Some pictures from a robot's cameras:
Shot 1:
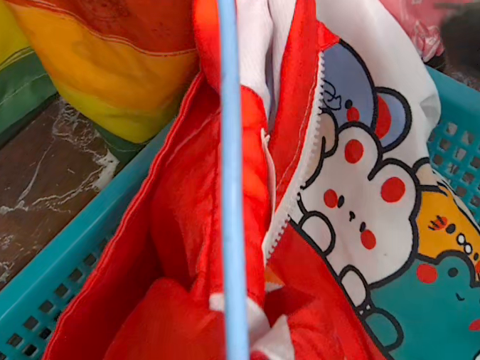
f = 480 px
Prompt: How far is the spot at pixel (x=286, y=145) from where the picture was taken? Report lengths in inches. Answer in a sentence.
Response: The spot at pixel (x=286, y=145) has a depth from the camera of 8.8 in.

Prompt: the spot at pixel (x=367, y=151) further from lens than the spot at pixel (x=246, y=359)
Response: Yes.

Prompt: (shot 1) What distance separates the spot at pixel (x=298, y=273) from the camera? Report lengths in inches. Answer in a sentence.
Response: The spot at pixel (x=298, y=273) sits 11.4 in from the camera.

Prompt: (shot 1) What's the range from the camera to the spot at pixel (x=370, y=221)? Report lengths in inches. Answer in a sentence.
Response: The spot at pixel (x=370, y=221) lies at roughly 10.5 in from the camera.

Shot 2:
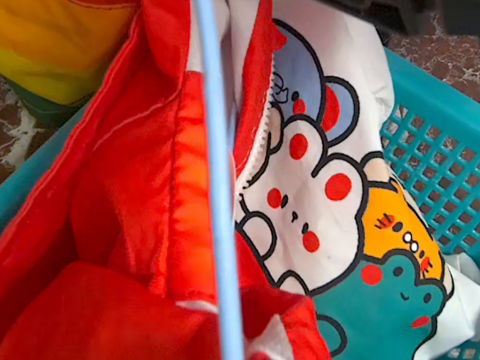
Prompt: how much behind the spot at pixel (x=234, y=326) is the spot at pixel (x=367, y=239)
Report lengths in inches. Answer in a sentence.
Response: The range offset of the spot at pixel (x=367, y=239) beyond the spot at pixel (x=234, y=326) is 6.4 in.

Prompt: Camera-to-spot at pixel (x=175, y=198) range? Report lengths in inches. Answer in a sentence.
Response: From the viewpoint of this photo, the spot at pixel (x=175, y=198) is 5.4 in away.

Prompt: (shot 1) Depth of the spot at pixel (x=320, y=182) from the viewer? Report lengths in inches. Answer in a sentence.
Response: Along the camera's viewing axis, the spot at pixel (x=320, y=182) is 11.2 in out.

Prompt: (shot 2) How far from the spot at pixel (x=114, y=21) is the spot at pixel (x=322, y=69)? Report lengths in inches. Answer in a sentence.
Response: The distance of the spot at pixel (x=322, y=69) from the spot at pixel (x=114, y=21) is about 4.1 in.

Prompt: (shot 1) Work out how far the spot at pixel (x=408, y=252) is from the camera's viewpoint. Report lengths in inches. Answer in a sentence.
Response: Looking through the camera, the spot at pixel (x=408, y=252) is about 10.3 in away.

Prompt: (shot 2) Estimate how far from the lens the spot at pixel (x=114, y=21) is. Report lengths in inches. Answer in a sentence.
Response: The camera is separated from the spot at pixel (x=114, y=21) by 9.0 in.

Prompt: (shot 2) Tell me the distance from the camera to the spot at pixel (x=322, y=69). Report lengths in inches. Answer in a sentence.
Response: The estimated depth of the spot at pixel (x=322, y=69) from the camera is 8.9 in.

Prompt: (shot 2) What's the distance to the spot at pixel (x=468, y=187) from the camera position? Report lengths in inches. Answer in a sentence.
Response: The depth of the spot at pixel (x=468, y=187) is 11.3 in.

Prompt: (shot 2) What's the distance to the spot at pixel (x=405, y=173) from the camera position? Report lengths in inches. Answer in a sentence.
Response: The scene depth at the spot at pixel (x=405, y=173) is 12.4 in.

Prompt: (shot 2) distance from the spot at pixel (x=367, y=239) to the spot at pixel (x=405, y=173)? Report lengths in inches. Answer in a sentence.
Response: A string stretched from the spot at pixel (x=367, y=239) to the spot at pixel (x=405, y=173) would measure 3.3 in.

